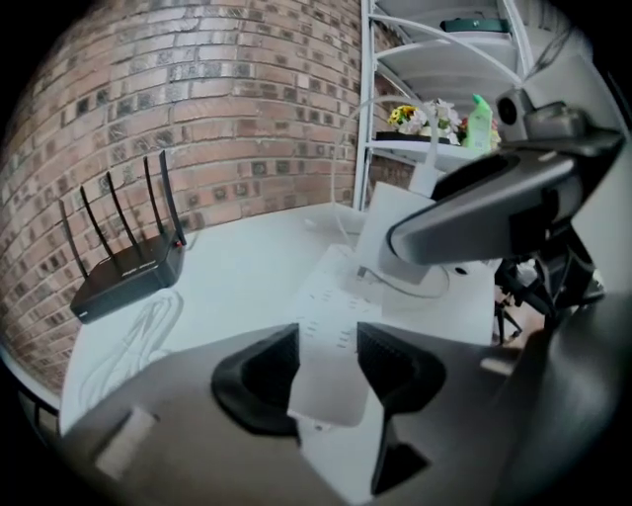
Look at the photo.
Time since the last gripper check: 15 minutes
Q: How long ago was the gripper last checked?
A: 15 minutes ago
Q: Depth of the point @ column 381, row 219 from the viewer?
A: ~8.3 cm
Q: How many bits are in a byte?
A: Eight
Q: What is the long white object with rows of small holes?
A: A power strip
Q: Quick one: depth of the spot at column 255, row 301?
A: ~17.7 cm
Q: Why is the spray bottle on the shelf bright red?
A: The bottle on the shelf is actually green, not red.
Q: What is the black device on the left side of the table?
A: A Wi-Fi router
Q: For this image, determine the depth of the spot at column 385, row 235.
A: ~8.4 cm
